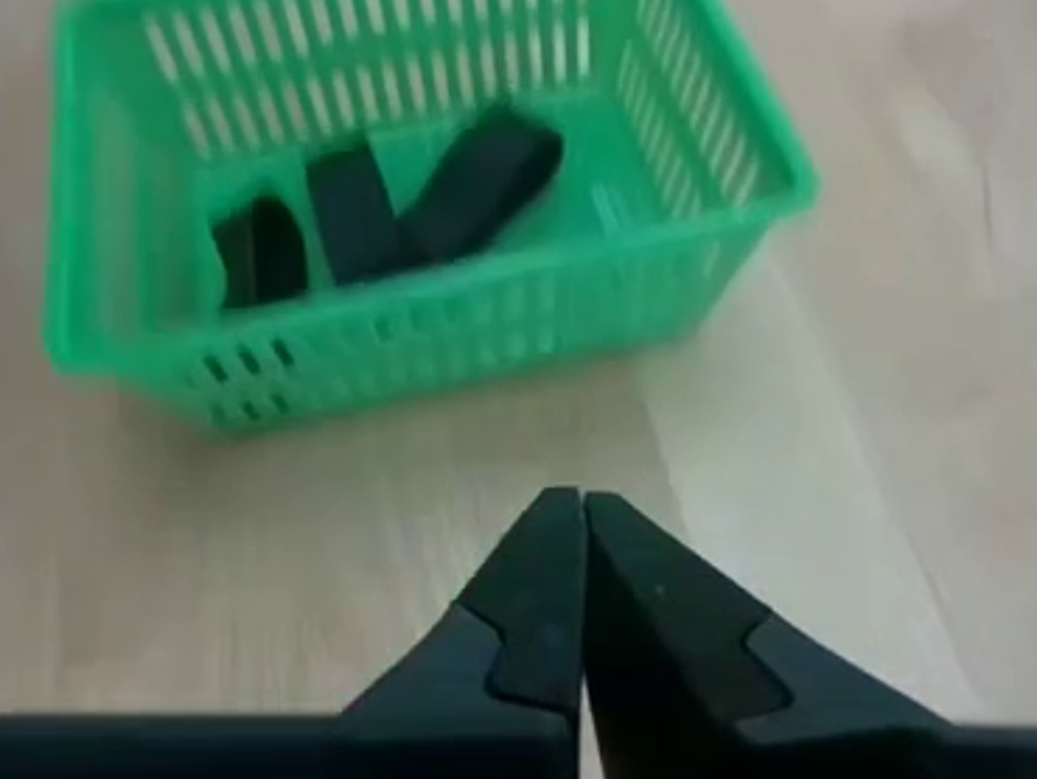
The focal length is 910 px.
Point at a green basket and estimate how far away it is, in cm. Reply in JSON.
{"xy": [416, 169], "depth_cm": 25.5}
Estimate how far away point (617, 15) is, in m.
0.242
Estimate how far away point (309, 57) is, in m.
0.242
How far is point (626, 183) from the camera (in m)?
0.248
